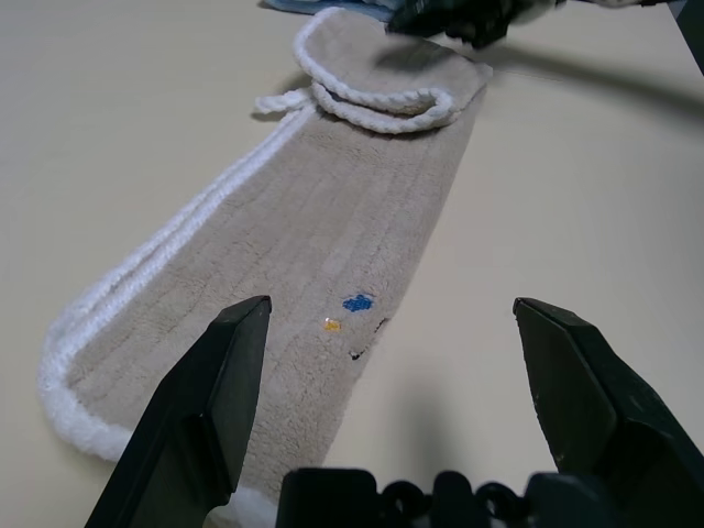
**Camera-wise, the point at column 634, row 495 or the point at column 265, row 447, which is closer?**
It looks like the point at column 634, row 495 is nearer.

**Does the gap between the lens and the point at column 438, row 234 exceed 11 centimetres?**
yes

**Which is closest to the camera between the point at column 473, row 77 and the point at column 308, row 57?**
I'd say the point at column 308, row 57.

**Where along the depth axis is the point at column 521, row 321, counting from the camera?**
That's 11.8 centimetres.

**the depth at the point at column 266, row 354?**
Estimated at 18.2 centimetres.

